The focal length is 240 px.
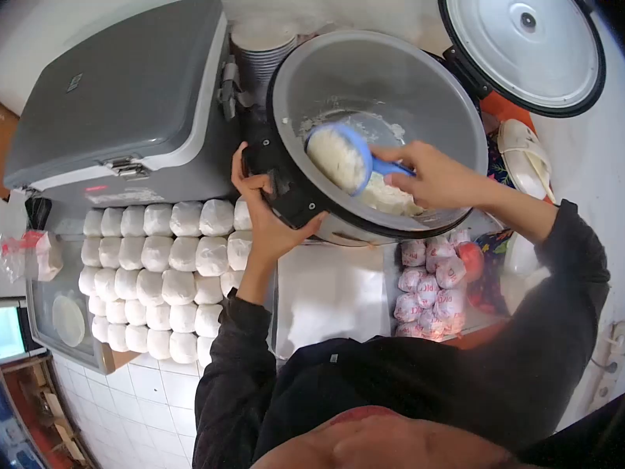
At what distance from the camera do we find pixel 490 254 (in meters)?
0.51

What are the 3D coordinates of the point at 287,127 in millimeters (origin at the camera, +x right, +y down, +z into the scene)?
(-30, -135, 281)

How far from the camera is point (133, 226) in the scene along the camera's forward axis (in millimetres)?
452

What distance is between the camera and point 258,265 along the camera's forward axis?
13.06 inches

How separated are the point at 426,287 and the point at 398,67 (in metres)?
0.50

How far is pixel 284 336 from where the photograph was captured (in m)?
0.54

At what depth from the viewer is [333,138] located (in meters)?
0.26

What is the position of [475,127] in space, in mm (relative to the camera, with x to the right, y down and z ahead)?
(294, -186, 326)

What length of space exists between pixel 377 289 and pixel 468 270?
9.77 inches

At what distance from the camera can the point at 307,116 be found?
50.5 cm

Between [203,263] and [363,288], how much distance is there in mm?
372

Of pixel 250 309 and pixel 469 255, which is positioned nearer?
pixel 250 309

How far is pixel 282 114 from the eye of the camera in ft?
0.92

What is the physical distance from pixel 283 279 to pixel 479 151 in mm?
492

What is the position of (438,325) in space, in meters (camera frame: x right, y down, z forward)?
(0.311, 0.223, 0.503)

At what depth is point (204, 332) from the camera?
0.49 meters

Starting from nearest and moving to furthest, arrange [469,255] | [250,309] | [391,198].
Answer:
1. [250,309]
2. [391,198]
3. [469,255]

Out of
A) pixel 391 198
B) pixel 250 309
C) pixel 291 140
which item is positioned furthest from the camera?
pixel 391 198

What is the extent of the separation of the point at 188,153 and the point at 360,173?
0.21 metres

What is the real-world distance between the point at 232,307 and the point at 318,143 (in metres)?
0.27

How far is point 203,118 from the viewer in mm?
255

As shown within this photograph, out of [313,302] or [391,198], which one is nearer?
[391,198]
